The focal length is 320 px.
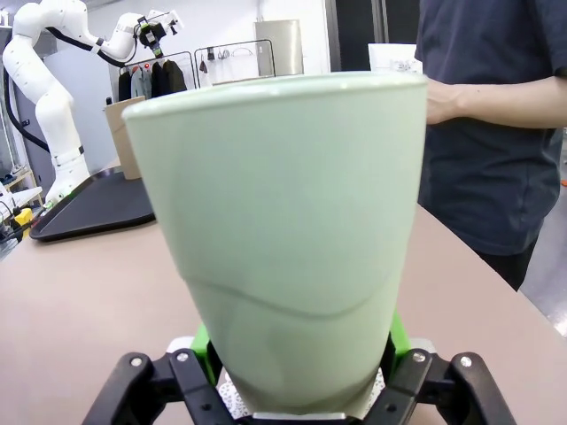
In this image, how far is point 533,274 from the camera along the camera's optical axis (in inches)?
56.47

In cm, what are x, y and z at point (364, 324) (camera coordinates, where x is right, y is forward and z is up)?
(2.3, 8.4, -2.9)

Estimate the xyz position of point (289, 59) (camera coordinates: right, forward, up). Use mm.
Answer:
(66, 3988, 2228)

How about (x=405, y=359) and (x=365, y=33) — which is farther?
(x=365, y=33)

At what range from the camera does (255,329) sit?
0.08 meters

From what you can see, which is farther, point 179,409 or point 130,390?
point 179,409

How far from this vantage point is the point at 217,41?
378.5 centimetres

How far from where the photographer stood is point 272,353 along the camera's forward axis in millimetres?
85

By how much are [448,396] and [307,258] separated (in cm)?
7.1

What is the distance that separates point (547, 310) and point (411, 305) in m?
1.63

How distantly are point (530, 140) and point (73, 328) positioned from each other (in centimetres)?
63.7

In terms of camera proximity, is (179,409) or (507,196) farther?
(507,196)

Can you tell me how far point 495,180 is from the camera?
0.44 m

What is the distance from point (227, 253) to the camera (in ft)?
0.23

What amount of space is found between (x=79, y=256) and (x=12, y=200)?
2.338ft

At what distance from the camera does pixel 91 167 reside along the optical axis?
383.8cm

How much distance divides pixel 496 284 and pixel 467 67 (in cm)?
37.8

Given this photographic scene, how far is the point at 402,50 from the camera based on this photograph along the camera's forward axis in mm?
2710

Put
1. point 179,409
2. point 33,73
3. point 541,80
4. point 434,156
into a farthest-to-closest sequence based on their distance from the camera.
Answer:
point 33,73 > point 434,156 > point 541,80 > point 179,409

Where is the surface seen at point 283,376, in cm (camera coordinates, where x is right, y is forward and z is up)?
(0.0, 9.1, -4.9)

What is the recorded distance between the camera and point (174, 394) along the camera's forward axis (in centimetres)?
9.5

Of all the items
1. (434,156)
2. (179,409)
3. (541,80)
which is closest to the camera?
(179,409)

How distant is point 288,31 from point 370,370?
4.57 meters
